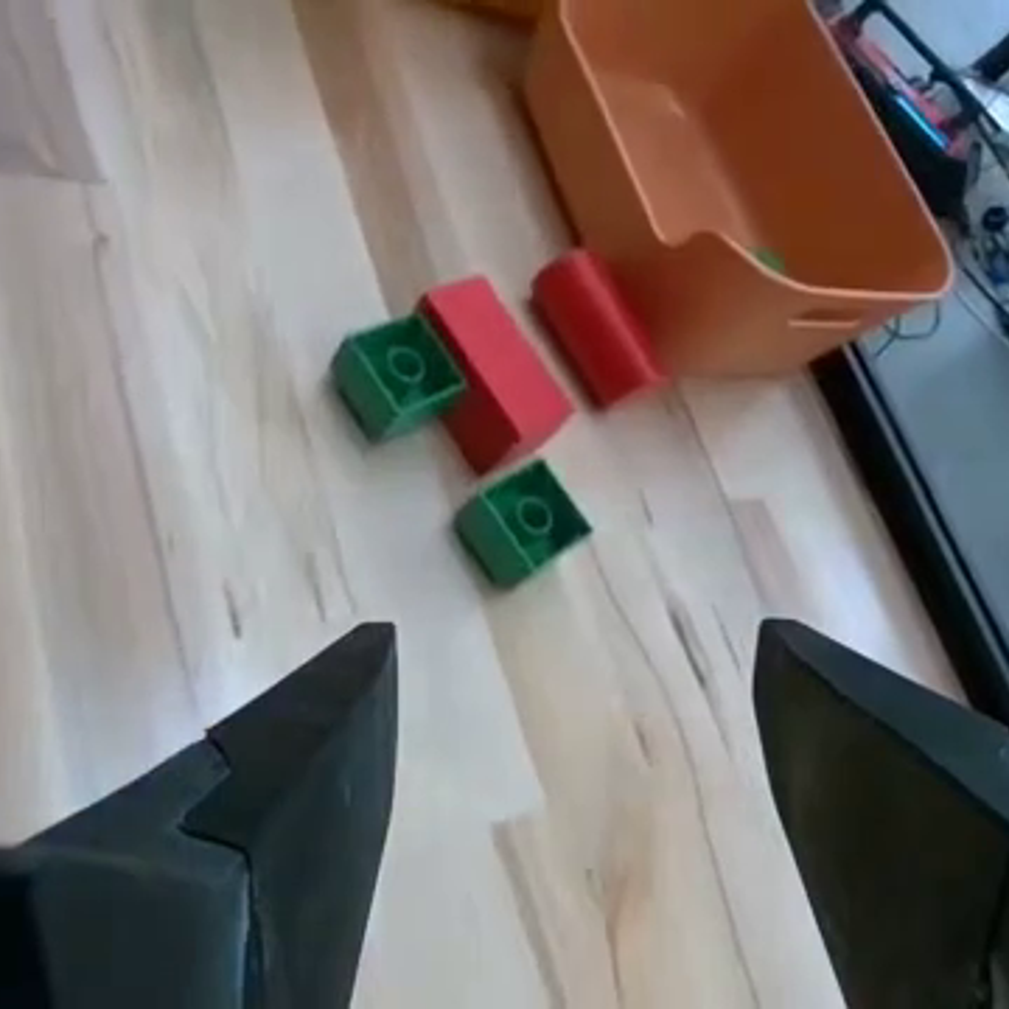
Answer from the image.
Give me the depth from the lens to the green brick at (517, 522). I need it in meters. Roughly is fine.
The depth is 0.30 meters.

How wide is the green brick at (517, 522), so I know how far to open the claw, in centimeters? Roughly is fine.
That'd be about 4 centimeters.

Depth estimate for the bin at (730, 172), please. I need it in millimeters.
Approximately 475 millimeters.

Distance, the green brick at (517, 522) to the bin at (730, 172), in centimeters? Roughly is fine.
The distance is about 28 centimeters.

